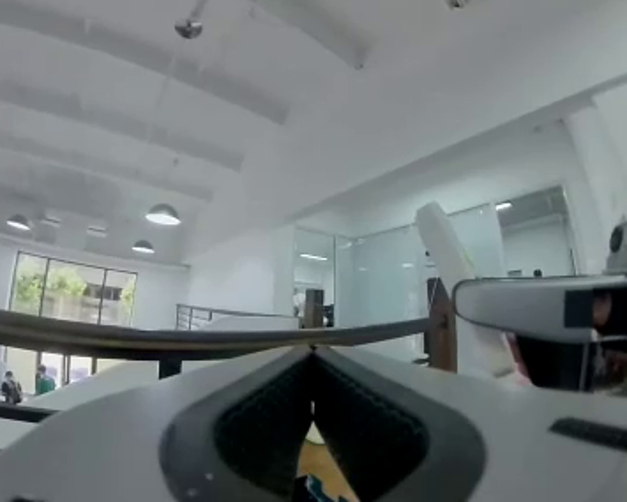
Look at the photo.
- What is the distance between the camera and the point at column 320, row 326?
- 2.88 m
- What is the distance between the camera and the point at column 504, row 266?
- 3.16 m
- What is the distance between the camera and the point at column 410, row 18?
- 2.03 m
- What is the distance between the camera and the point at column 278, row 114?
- 3.57 m
